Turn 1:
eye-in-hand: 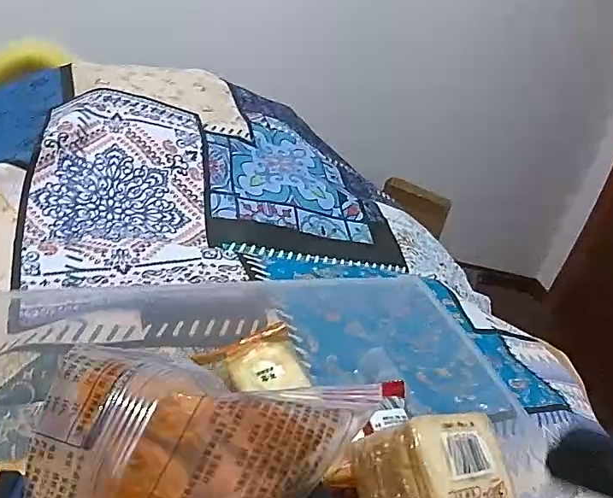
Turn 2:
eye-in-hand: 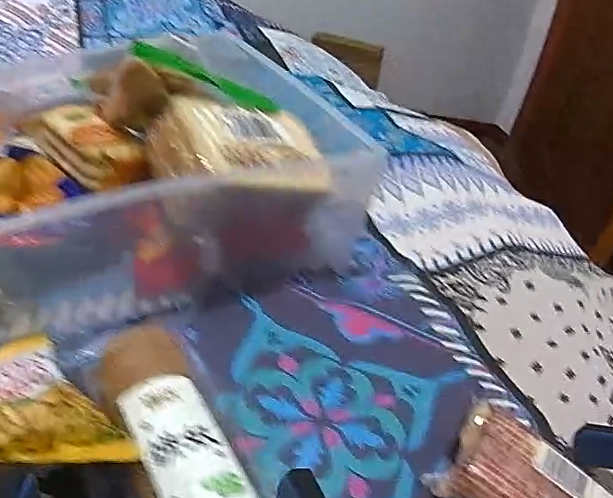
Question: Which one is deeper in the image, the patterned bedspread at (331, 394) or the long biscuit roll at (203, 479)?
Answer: patterned bedspread

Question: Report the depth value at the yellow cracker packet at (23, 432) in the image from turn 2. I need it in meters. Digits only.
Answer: 0.128

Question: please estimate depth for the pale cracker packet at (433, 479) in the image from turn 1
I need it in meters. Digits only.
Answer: 0.186

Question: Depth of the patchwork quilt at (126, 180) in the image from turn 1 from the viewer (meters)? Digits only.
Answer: 0.463

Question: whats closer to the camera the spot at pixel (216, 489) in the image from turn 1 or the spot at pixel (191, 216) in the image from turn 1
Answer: spot at pixel (216, 489) in the image from turn 1

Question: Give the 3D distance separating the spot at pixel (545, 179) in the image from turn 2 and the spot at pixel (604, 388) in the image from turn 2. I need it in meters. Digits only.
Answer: 1.991

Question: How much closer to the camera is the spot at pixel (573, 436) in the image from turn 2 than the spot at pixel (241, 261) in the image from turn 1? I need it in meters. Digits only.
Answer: 0.179

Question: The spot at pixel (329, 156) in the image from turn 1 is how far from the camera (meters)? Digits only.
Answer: 0.716

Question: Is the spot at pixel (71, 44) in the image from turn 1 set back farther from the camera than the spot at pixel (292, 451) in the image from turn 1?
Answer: yes

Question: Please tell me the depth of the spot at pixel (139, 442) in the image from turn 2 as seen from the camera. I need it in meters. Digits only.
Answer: 0.143

